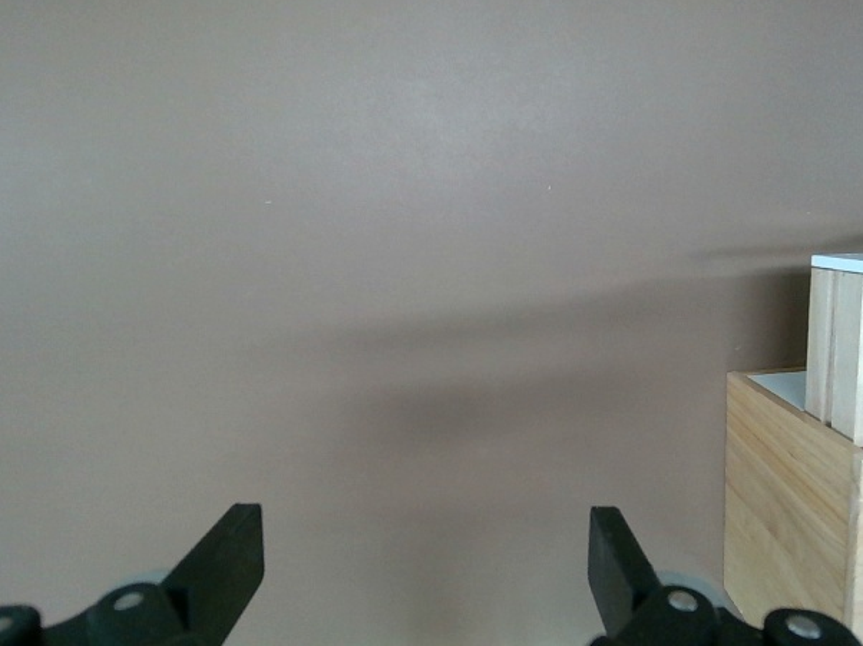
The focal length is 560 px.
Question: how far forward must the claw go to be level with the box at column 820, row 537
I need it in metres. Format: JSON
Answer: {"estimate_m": 0.254}

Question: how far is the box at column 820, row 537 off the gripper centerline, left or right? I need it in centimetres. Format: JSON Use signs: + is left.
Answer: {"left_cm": -28.9}

